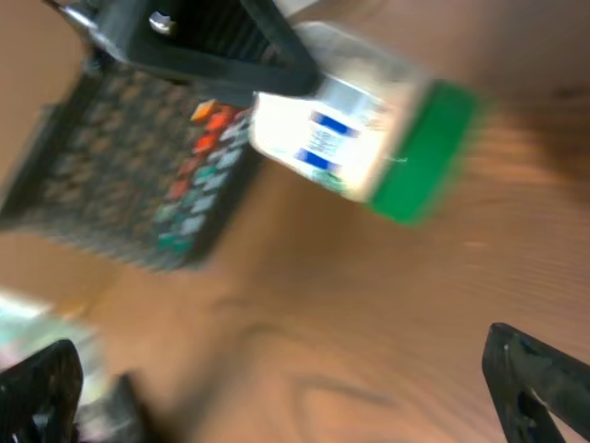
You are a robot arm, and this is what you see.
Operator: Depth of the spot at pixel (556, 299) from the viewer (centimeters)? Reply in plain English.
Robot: 24.0 centimeters from the camera.
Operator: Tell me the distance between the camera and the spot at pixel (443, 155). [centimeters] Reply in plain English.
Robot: Somewhere near 15.7 centimeters.
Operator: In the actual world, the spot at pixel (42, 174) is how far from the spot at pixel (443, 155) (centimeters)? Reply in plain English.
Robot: The distance is about 46.9 centimeters.
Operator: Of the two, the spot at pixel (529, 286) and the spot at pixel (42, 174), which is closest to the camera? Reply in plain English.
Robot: The spot at pixel (529, 286).
